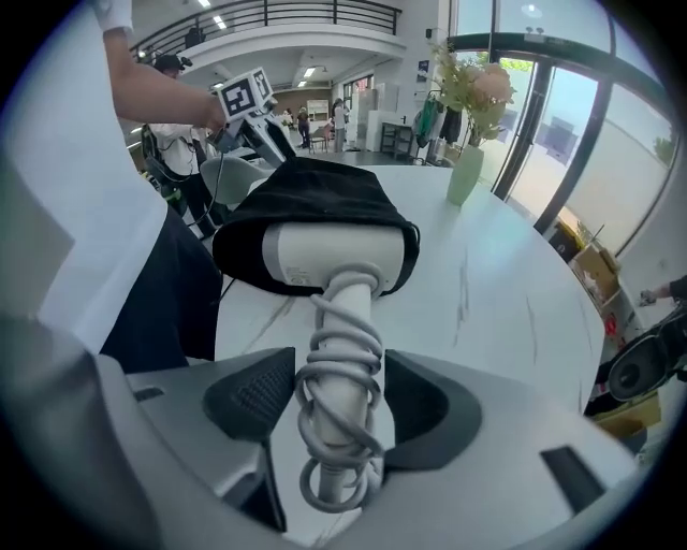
Operator: quick check: the spot at (x=408, y=212) or the spot at (x=407, y=190) closer to cam?
Robot: The spot at (x=408, y=212) is nearer the lens.
Operator: quick check: the spot at (x=336, y=338) or the spot at (x=446, y=276) closer to cam?
Robot: The spot at (x=336, y=338) is nearer the lens.
Operator: quick check: the spot at (x=267, y=370) or the spot at (x=468, y=295) closer to cam?
Robot: The spot at (x=267, y=370) is nearer the lens.
Operator: The spot at (x=466, y=320) — depth?
Robot: About 14.7 cm from the camera.
Operator: Now find how far the spot at (x=407, y=190) is from the spot at (x=468, y=295).
Robot: Around 27.0 cm, point to point.
